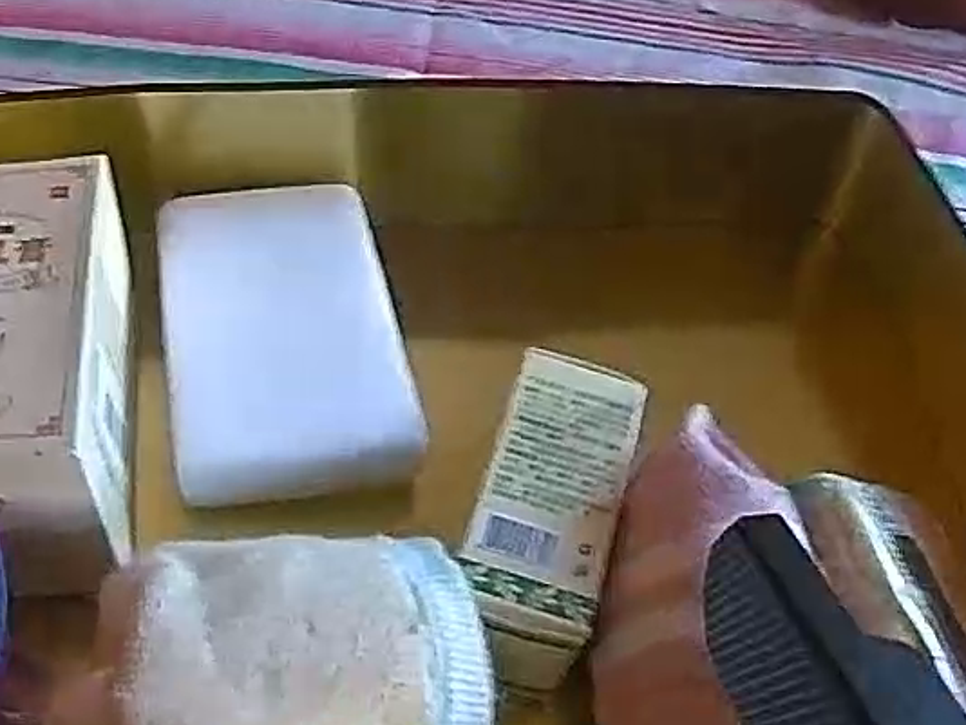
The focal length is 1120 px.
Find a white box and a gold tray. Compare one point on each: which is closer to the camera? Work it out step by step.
White box: at (541, 527), depth ≈ 22.3 cm
Gold tray: at (762, 257), depth ≈ 33.0 cm
Compare the depths: 22.3 < 33.0
Answer: white box
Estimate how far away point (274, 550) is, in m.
0.204
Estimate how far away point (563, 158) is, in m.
0.321
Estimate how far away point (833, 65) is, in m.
0.406
